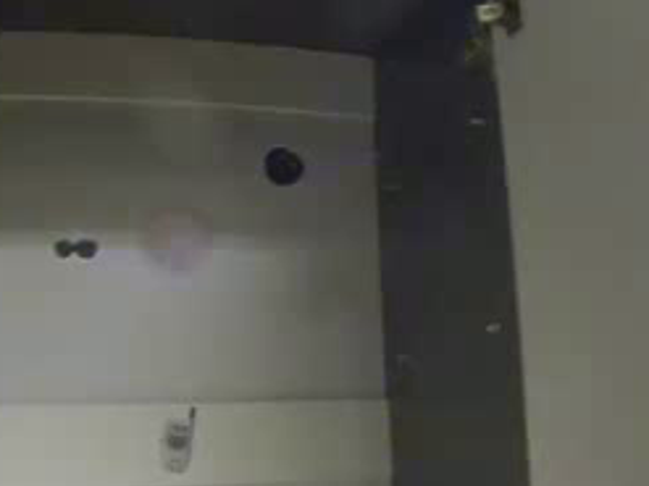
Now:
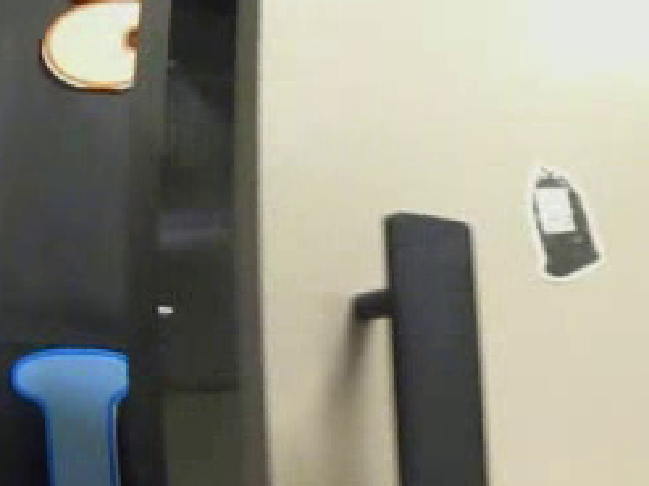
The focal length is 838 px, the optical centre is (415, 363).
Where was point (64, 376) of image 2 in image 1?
out of view
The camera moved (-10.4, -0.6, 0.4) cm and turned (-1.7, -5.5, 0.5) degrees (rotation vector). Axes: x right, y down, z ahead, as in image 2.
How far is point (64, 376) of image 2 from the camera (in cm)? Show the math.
In image 1: out of view, so can't triangulate
Depth ≈ 79.7 cm
